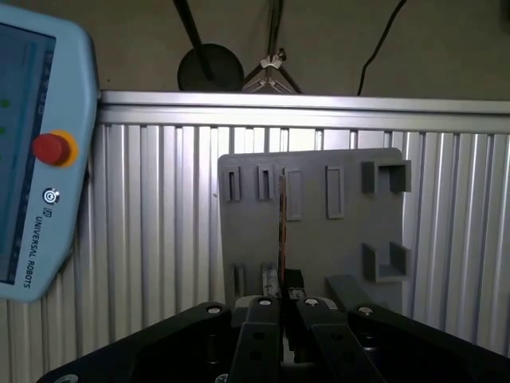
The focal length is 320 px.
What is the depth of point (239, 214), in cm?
35.4
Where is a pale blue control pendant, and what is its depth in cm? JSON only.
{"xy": [33, 159], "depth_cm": 31.7}
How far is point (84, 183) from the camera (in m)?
0.355
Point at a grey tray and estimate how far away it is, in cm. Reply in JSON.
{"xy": [319, 246], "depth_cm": 35.8}
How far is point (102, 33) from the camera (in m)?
1.200
